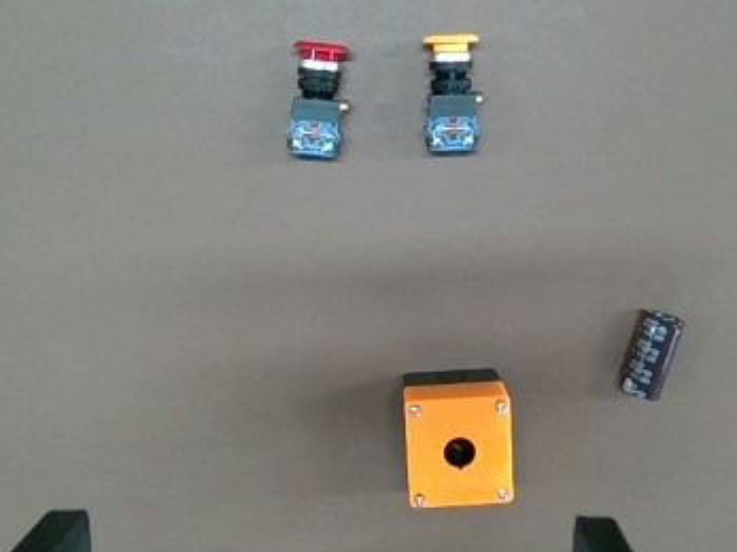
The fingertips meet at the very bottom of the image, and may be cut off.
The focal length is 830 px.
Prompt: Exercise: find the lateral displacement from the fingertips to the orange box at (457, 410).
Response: 5.7 cm right

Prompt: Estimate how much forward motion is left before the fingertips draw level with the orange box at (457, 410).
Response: 38.3 cm

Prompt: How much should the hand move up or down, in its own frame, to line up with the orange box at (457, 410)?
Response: 10.2 cm down

